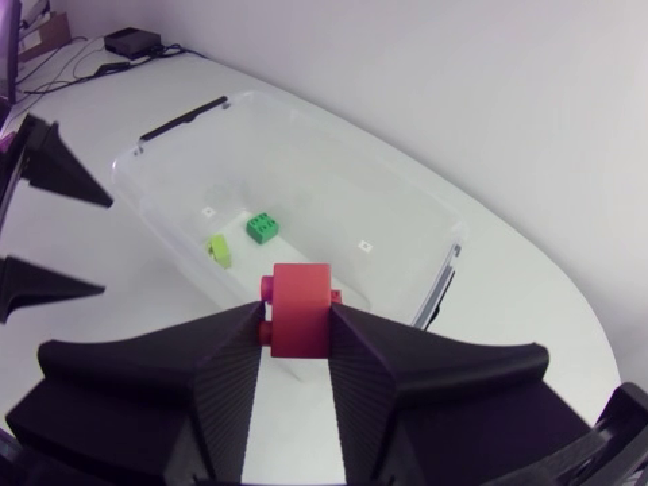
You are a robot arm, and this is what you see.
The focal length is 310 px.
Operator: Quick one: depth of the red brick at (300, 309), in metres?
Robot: 0.101
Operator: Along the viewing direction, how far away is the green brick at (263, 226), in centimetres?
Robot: 39.9
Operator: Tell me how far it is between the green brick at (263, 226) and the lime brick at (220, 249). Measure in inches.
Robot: 2.7
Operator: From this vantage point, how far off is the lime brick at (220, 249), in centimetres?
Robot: 35.4
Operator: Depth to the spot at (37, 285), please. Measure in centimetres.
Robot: 11.7
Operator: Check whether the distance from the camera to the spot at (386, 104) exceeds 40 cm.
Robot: Yes
